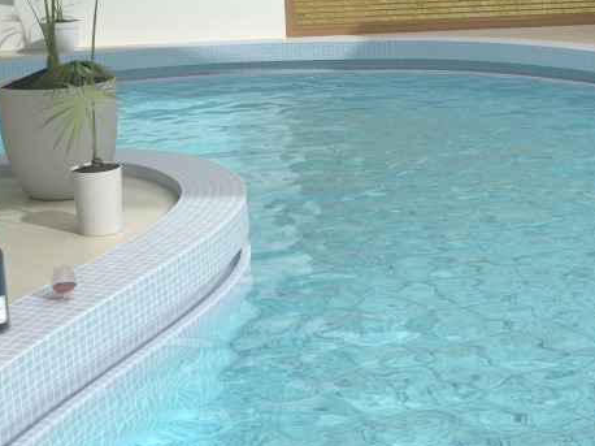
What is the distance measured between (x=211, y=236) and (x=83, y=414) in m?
1.26

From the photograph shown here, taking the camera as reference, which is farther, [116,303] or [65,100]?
[65,100]

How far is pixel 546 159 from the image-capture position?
26.3ft

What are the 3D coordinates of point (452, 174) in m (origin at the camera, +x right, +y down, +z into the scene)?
(1.05, -0.32, 7.72)

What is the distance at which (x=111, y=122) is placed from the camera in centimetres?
650

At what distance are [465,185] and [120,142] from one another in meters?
3.13

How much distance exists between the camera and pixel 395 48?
40.0 ft

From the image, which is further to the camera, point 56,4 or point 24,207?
point 56,4

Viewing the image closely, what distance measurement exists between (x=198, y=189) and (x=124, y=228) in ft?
1.78

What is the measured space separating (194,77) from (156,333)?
296 inches

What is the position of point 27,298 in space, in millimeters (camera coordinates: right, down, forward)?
(-1066, 293, 4720)

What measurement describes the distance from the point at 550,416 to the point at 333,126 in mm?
5541

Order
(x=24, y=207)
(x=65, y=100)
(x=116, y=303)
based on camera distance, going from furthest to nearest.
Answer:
(x=24, y=207)
(x=65, y=100)
(x=116, y=303)

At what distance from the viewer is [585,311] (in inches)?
203

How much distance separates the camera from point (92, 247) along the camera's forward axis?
562 cm

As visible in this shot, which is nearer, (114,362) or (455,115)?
(114,362)

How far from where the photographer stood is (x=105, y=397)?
4590 millimetres

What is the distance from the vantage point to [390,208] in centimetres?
698

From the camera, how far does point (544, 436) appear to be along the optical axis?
4.04 m

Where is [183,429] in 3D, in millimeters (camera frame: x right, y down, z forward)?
(-404, 738, 4277)

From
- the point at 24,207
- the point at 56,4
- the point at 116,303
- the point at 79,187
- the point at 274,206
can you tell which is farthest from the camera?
the point at 56,4

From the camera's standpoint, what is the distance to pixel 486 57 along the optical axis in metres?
11.8

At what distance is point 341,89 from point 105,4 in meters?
3.31
